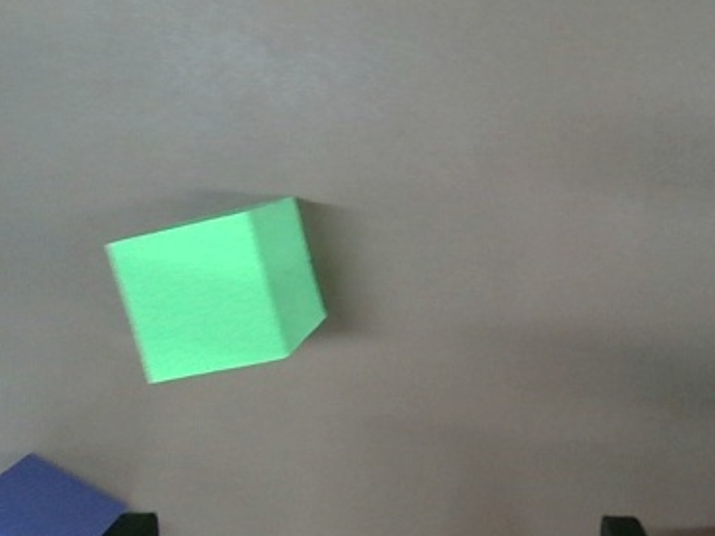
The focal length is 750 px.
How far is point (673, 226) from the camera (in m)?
0.328
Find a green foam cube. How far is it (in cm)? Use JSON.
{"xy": [216, 290], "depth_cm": 29.2}
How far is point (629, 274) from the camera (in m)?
0.334
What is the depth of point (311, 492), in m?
0.375
